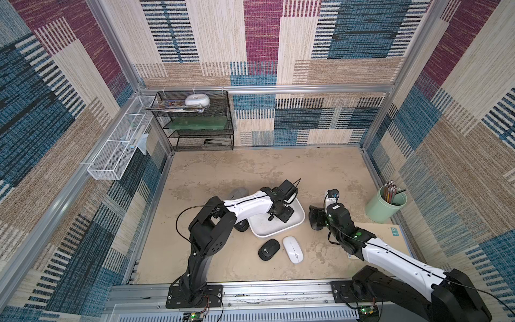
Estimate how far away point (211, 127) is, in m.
0.951
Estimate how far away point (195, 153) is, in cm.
121.9
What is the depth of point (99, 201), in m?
0.720
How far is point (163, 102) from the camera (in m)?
0.950
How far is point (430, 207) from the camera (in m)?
0.796
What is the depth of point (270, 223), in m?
0.926
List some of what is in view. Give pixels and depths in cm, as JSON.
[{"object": "black mouse oval", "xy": [268, 249], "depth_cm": 83.5}, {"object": "magazine on shelf", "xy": [175, 105], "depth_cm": 93.6}, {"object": "green sheet on shelf", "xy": [176, 123], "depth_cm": 101.3}, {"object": "green pencil cup", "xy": [383, 207], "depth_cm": 83.0}, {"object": "aluminium base rail", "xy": [336, 301], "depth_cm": 72.9}, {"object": "paper cone in basket", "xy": [141, 139], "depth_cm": 80.1}]
